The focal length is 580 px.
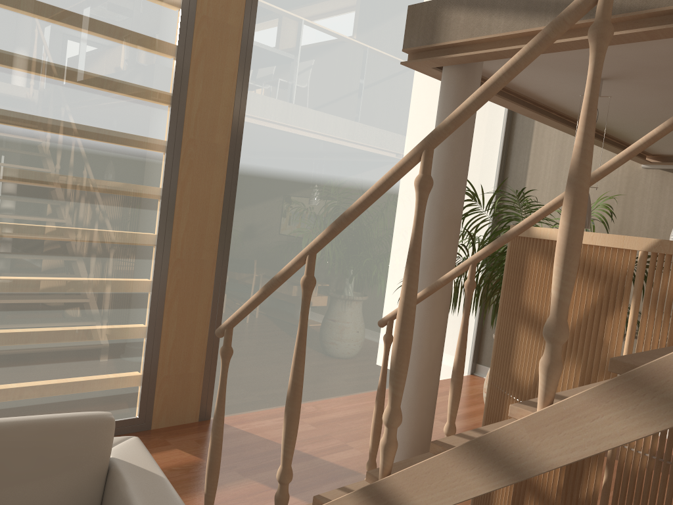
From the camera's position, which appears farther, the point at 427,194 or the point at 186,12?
the point at 186,12

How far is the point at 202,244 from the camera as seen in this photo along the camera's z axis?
4005 millimetres

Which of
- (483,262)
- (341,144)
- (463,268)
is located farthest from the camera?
(483,262)

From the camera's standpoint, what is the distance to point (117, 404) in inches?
147

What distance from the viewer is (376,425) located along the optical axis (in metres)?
2.86

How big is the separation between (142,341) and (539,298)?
252 cm

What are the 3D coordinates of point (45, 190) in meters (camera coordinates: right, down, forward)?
(-1.64, -0.35, 3.28)

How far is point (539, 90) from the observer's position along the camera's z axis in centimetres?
350

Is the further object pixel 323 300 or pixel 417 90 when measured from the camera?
pixel 417 90

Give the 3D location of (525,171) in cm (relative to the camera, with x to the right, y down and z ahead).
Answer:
(203, -87, 628)

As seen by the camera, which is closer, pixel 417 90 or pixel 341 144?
pixel 341 144

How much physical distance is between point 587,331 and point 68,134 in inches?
114

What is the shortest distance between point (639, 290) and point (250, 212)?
109 inches

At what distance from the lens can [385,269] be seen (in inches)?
211

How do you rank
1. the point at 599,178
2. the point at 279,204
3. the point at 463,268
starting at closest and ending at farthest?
the point at 599,178 < the point at 463,268 < the point at 279,204

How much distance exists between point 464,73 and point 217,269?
2.15 meters

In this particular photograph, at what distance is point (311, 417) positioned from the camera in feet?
14.9

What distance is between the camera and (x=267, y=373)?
15.0 ft

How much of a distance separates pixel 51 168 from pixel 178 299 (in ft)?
3.79

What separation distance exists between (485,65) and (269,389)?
2.88 metres

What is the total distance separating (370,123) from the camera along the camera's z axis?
16.3ft

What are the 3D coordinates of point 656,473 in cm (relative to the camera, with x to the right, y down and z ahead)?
(114, 79, 209)

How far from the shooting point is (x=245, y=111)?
410cm
